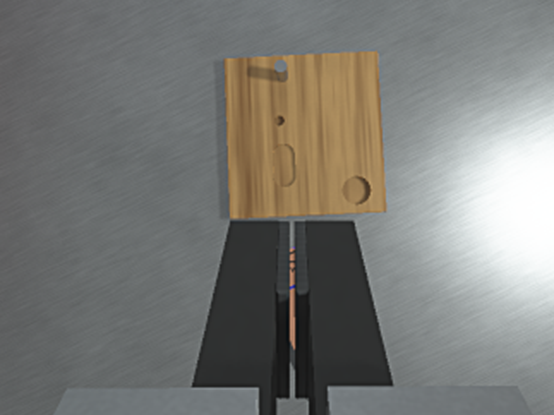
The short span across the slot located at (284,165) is 1.5 cm.
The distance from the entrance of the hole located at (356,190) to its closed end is 0.5 cm.
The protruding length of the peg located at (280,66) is 2.5 cm.
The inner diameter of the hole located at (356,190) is 1.8 cm.
